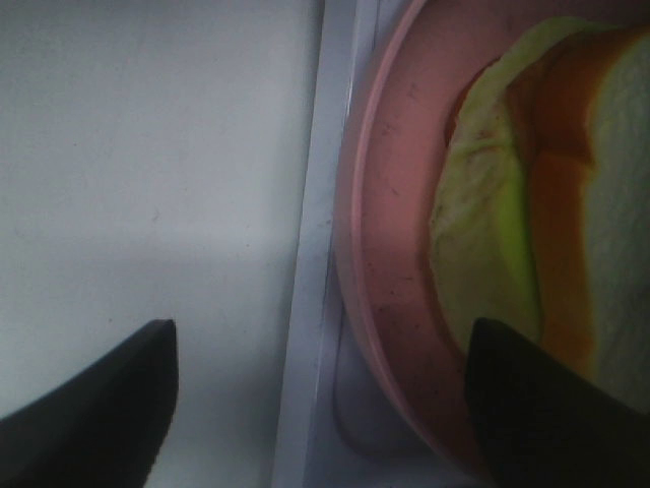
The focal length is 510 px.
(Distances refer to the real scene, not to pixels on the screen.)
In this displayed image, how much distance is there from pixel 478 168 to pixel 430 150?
0.056 ft

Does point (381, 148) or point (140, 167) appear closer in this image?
point (381, 148)

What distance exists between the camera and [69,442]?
7.0cm

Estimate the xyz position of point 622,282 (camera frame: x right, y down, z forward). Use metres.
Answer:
(0.093, 0.018, 0.160)

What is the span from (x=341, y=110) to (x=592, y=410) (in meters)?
0.126

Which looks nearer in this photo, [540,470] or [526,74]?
[540,470]

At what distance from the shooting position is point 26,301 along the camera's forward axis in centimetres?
18.5

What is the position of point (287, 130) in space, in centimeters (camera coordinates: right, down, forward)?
(-1.6, -4.1, 22.0)

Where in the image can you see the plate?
[391,203]

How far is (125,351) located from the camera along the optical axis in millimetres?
98

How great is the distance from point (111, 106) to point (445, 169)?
0.406ft

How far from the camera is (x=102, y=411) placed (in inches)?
3.18

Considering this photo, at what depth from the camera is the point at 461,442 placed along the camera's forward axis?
0.173m

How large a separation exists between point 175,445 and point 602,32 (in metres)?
0.226

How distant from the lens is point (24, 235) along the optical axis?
0.183 meters

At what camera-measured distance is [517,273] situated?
0.579ft

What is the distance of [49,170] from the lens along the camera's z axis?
0.603 feet

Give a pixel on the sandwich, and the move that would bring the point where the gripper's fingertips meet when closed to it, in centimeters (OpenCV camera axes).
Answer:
(528, 203), offset (6.9, -3.8, 5.2)

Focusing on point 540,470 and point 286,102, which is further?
point 286,102
